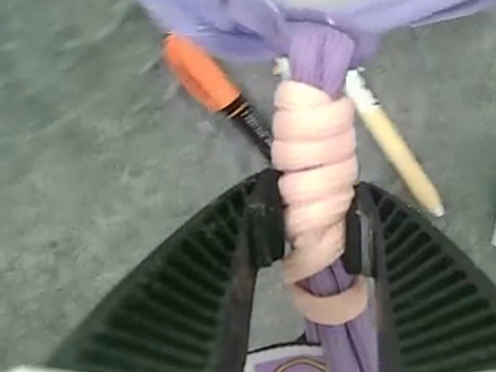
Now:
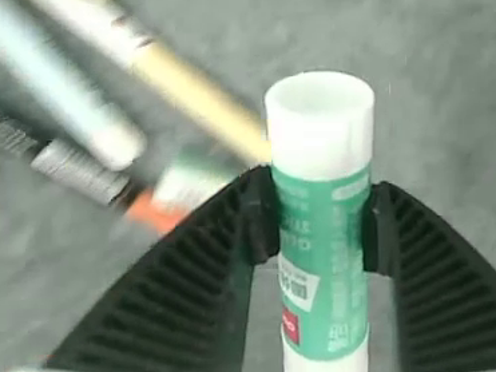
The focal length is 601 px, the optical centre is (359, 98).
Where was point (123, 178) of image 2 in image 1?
hidden
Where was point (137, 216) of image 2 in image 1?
hidden
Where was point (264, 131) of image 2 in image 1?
[426, 176]
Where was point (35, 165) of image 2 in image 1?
hidden
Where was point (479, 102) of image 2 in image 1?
out of view
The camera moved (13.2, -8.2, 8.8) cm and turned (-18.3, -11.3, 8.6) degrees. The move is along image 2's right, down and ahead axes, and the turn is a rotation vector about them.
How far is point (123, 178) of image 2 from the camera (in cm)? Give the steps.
Match in image 1: hidden, so can't triangulate
Depth by eye: about 21.6 cm
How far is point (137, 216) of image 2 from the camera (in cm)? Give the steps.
Match in image 1: hidden, so can't triangulate
Depth by eye: about 21.7 cm
